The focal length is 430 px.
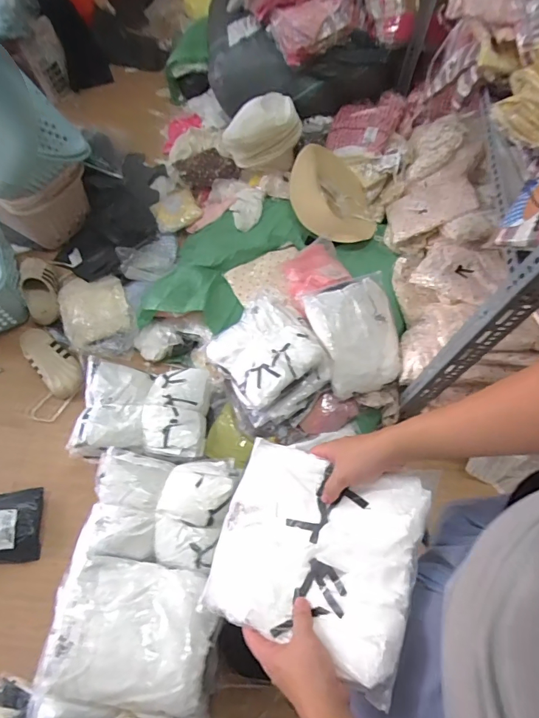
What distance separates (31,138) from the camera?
128.6 cm

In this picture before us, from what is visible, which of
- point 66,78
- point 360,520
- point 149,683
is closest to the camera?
point 360,520

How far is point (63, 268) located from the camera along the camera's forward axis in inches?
59.77

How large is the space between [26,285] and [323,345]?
1.014 meters

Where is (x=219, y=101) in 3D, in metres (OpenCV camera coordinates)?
(-0.189, -0.981, 1.644)

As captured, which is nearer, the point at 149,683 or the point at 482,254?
the point at 149,683

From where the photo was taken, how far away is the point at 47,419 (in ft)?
4.294

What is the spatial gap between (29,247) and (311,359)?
45.53 inches

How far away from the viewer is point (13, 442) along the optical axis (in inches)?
51.01

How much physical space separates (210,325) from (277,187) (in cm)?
53.5

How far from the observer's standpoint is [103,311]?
1.390 meters

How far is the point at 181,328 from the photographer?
138.1cm

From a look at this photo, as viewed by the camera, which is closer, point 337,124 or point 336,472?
point 336,472

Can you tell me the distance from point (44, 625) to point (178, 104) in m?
1.884

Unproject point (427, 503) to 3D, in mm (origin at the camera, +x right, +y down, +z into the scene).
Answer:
(176, 162, 481)

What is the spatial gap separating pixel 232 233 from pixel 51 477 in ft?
3.085

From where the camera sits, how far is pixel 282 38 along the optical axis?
56.34 inches

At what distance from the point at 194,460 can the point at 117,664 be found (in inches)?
17.89

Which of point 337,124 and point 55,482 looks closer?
point 55,482

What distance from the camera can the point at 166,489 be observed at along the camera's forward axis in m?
1.014

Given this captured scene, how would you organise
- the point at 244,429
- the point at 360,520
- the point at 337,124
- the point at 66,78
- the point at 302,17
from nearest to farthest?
the point at 360,520 < the point at 244,429 < the point at 302,17 < the point at 337,124 < the point at 66,78

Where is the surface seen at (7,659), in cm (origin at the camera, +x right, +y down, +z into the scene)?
(-65.4, 75.1, 107.7)

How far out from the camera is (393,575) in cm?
46.9
